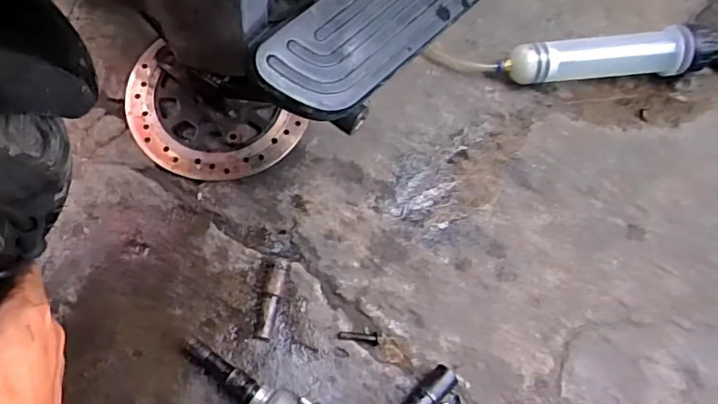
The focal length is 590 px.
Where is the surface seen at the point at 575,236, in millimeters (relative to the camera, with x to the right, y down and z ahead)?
(219, 35, 645)

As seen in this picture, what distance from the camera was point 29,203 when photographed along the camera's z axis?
386 mm

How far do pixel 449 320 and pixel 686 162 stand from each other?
0.323 m

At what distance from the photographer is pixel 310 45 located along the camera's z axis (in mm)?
343

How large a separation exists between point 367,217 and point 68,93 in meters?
0.384

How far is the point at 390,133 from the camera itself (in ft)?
2.214

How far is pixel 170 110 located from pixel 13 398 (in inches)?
16.77

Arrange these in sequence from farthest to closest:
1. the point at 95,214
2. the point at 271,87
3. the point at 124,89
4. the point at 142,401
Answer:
the point at 124,89 → the point at 95,214 → the point at 142,401 → the point at 271,87

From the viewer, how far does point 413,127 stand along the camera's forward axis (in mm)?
681

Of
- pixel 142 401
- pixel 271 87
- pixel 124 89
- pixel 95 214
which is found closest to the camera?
pixel 271 87

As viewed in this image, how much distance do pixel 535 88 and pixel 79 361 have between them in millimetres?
581

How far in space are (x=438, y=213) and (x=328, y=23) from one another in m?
0.342

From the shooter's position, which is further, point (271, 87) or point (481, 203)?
point (481, 203)

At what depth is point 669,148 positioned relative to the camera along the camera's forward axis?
2.336ft

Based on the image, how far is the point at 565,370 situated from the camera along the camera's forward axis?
1.949ft

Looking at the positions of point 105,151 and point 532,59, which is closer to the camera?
point 105,151

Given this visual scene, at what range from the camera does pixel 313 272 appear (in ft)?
2.005

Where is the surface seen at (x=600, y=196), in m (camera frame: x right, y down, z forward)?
(0.250, -0.006, 0.665)

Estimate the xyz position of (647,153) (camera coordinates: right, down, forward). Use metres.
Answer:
(0.315, -0.054, 0.706)

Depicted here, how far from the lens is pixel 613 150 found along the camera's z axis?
0.688m

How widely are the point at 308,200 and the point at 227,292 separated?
13.4 cm

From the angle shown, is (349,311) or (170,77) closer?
(349,311)

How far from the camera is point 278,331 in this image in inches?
22.56
